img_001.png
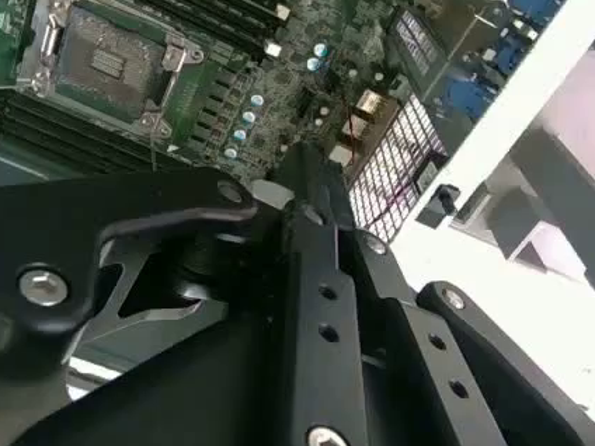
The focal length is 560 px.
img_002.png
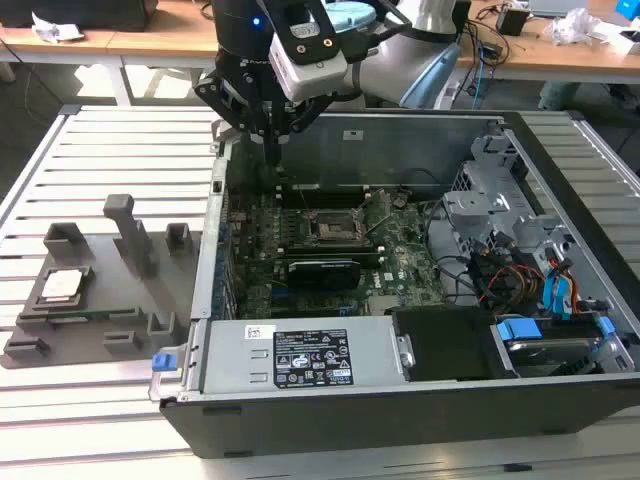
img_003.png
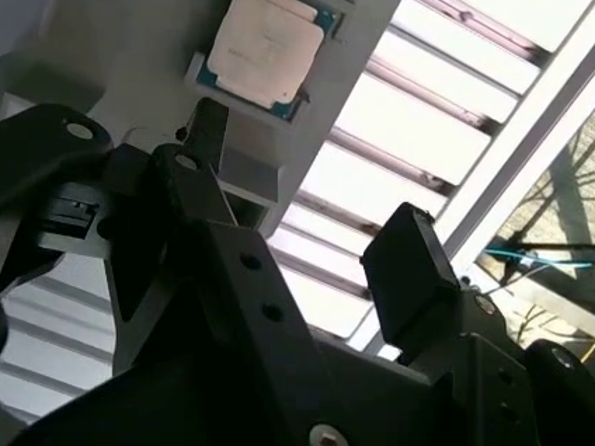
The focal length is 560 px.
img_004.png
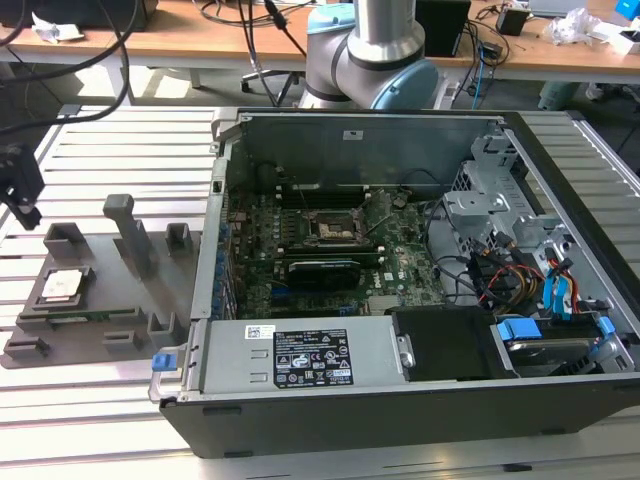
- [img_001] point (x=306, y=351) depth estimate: 77 mm
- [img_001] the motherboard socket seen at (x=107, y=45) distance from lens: 325 mm
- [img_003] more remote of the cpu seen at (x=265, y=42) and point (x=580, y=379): The cpu seen at (x=265, y=42)
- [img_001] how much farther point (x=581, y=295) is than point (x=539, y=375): 357 mm
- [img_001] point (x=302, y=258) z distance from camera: 100 mm
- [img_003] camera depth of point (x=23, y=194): 84 mm
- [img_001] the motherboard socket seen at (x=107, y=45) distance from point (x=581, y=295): 407 mm
